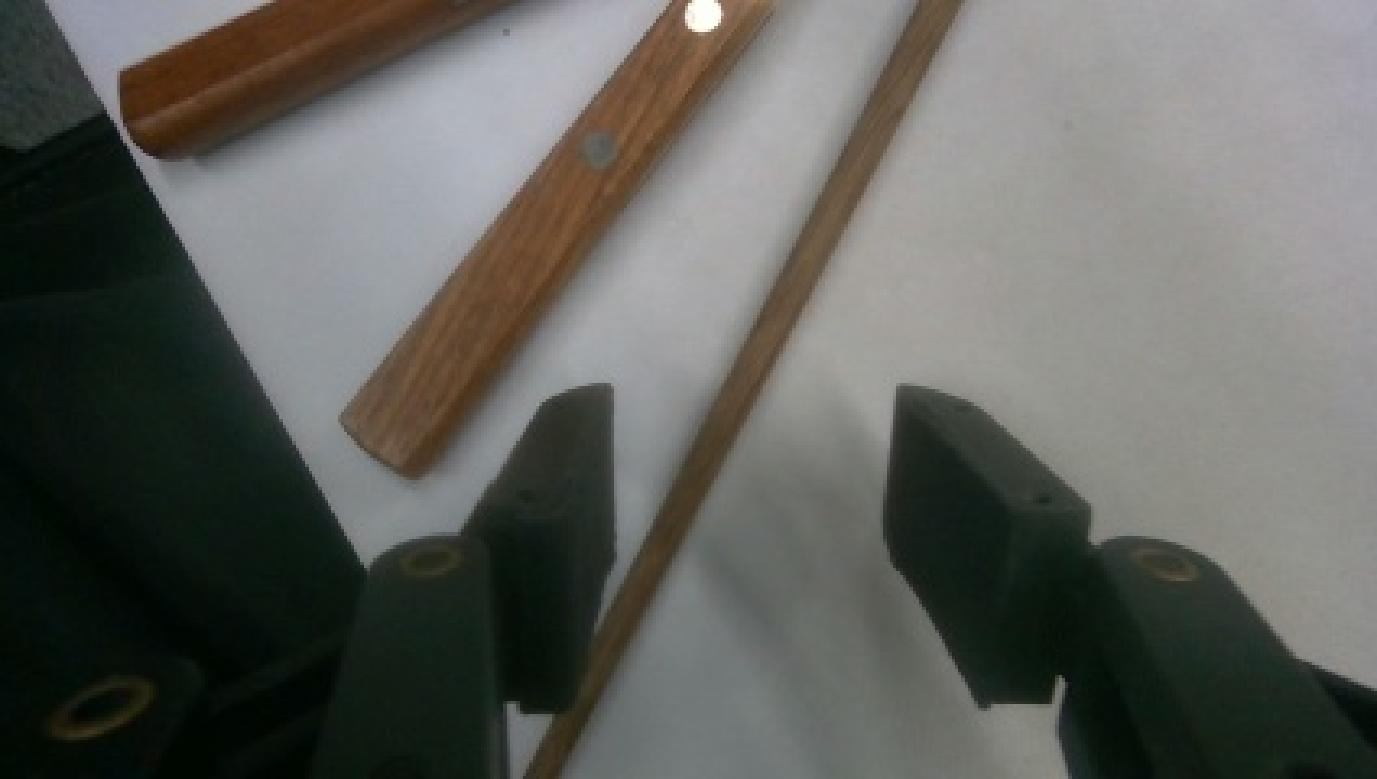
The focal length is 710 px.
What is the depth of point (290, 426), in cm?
12.4
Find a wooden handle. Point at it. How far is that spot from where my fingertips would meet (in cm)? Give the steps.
Where the fingertips would meet: at (743, 430), depth ≈ 11.2 cm
Wooden handle: at (427, 384), depth ≈ 11.3 cm
Forward = object depth - fingertip depth = 11.3 - 11.2 = 0.1 cm
Right of the fingertips ≈ -5.1 cm
Down from the fingertips ≈ -0.7 cm
Total distance = sqrt(forward^2 + right^2 + down^2) = sqrt(0.1^2 + (-5.1)^2 + (-0.7)^2) = 5.1 cm
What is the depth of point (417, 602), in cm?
6.1
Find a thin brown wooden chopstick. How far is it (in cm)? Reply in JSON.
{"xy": [729, 413], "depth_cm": 11.8}
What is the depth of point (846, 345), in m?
0.121
